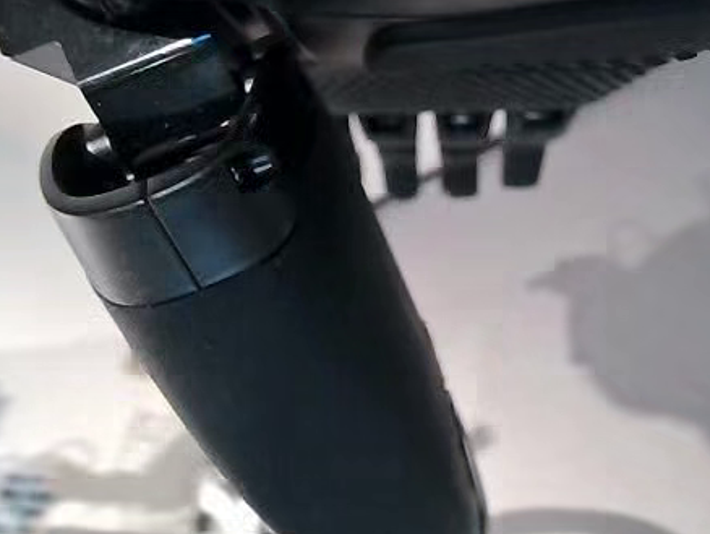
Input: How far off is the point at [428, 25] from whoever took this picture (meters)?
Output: 0.062 meters
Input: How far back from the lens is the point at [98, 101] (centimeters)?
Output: 6.5 centimeters
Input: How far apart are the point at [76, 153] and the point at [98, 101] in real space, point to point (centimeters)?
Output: 1.1 centimeters
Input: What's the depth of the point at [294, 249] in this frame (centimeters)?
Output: 7.0 centimeters
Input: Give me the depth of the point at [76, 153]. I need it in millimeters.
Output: 73 millimeters
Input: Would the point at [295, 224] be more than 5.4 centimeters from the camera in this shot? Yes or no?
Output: Yes
